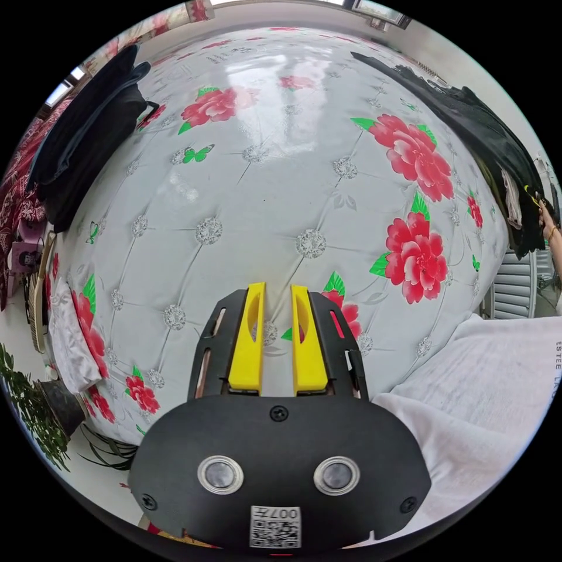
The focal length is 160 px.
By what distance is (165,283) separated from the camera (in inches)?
8.27

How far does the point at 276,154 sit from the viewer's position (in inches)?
8.12

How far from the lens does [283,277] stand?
8.44 inches

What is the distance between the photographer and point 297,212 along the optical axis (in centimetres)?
21.1

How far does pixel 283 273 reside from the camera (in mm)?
214

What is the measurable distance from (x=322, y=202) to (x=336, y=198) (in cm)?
2.2

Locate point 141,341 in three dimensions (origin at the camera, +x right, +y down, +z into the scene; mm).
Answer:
(-248, 97, 211)

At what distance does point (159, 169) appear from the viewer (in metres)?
0.201

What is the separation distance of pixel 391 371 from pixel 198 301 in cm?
32.5

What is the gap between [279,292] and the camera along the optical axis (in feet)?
0.705

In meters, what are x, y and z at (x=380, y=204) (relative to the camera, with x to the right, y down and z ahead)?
(0.150, -0.126, 0.212)

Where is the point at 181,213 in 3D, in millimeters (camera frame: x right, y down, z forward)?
(-156, -108, 207)

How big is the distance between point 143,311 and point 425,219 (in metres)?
0.507

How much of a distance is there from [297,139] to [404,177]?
0.200 meters

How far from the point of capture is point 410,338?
0.713 ft

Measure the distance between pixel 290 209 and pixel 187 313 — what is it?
0.207m

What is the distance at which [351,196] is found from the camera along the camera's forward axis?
211mm

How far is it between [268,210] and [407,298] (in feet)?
0.813
